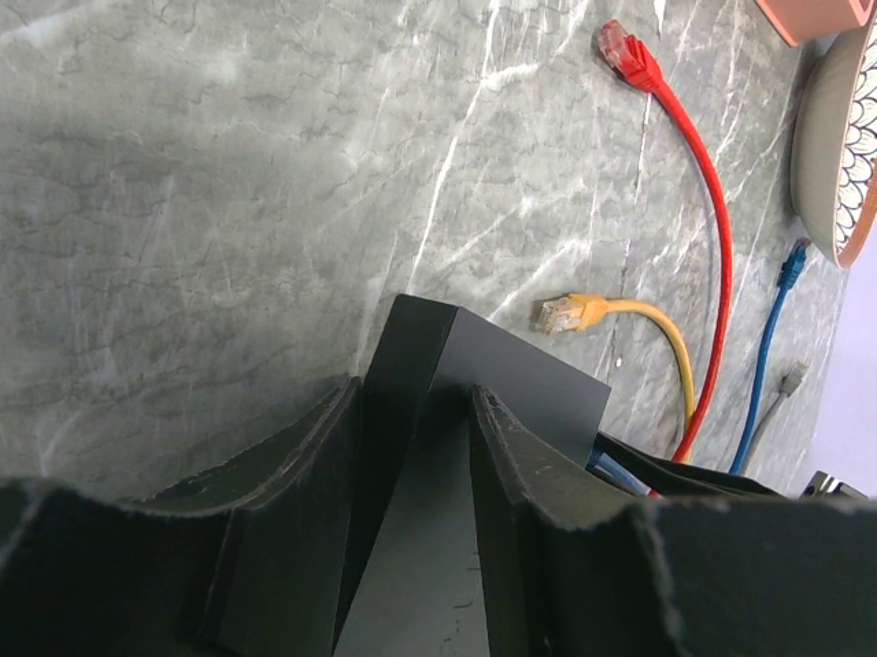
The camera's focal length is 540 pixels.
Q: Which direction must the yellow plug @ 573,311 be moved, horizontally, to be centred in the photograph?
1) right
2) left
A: 2
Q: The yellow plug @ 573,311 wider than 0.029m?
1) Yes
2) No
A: 2
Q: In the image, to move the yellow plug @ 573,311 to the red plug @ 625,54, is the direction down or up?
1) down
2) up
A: 2
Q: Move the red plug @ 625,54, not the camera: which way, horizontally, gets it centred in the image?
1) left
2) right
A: 1
